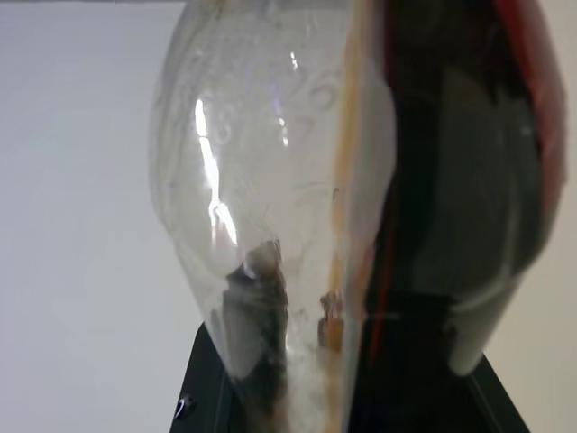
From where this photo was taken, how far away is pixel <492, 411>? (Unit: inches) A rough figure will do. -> 3 in
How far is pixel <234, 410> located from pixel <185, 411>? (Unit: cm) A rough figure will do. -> 1 cm
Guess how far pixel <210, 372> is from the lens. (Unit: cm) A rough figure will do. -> 7 cm
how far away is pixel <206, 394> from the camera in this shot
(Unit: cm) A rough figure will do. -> 6 cm
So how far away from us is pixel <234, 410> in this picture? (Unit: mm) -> 63 mm
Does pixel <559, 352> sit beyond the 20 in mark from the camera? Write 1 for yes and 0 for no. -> 0
